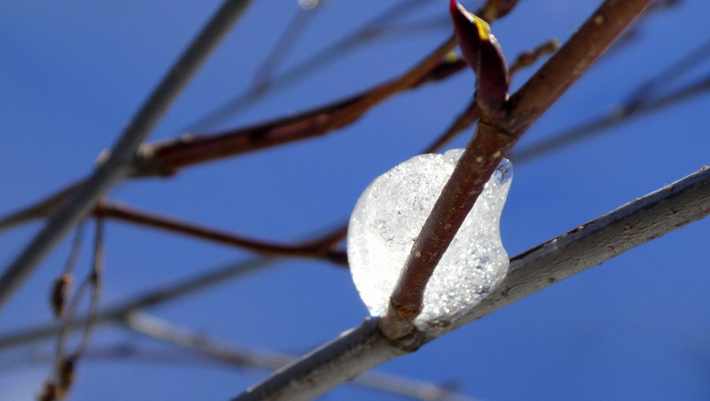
Operator: Width of the ice chunk seen at (x=406, y=220) please.
(A) 2.3 cm (B) 4.1 cm
Robot: A
Operator: depth check: the dried seed pod seen at (x=60, y=294) vs the ice chunk seen at (x=406, y=220), which is farther
(A) the dried seed pod (B) the ice chunk
Robot: A
